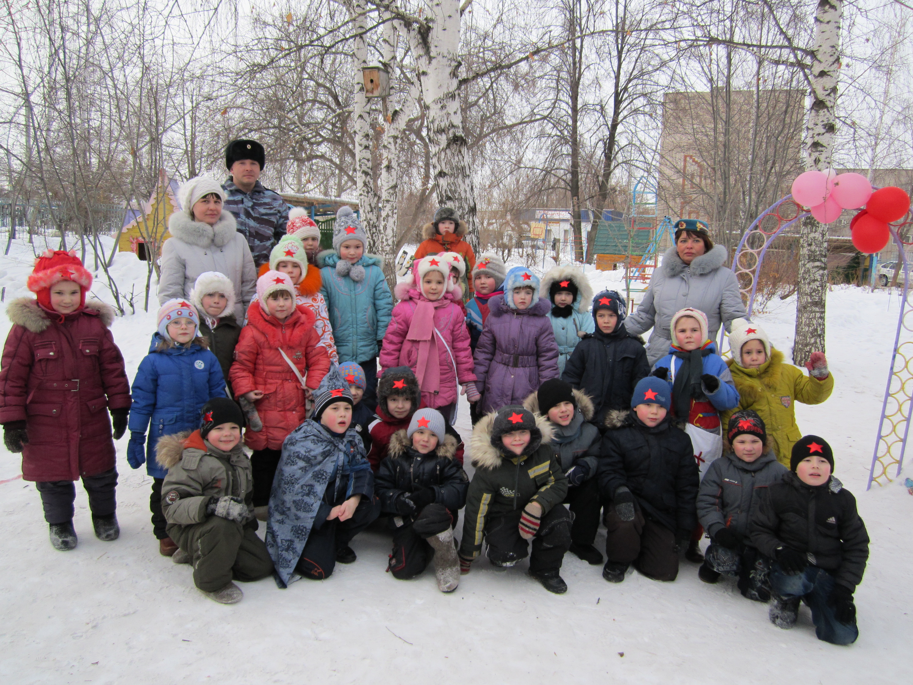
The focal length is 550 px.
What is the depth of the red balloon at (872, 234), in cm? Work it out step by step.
Edge pixels: (864, 209), (864, 253)
Physical size ≈ 32.3 cm
Size in pixels = 253 − 209 = 44 px
Distance from the camera = focal length × physical size / size in pixels = 550 × 32.3 / 44 = 403.8 cm
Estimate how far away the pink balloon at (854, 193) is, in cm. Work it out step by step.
Edge pixels: (831, 190), (872, 190)
Physical size ≈ 29.8 cm
Size in pixels = 872 − 831 = 41 px
Distance from the camera = focal length × physical size / size in pixels = 550 × 29.8 / 41 = 399.8 cm
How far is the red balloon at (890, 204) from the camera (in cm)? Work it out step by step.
Edge pixels: (865, 204), (909, 204)
Physical size ≈ 30.8 cm
Size in pixels = 909 − 865 = 44 px
Distance from the camera = focal length × physical size / size in pixels = 550 × 30.8 / 44 = 385.0 cm
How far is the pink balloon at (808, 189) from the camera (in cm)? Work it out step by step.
Edge pixels: (791, 190), (829, 190)
Physical size ≈ 28.9 cm
Size in pixels = 829 − 791 = 38 px
Distance from the camera = focal length × physical size / size in pixels = 550 × 28.9 / 38 = 418.3 cm
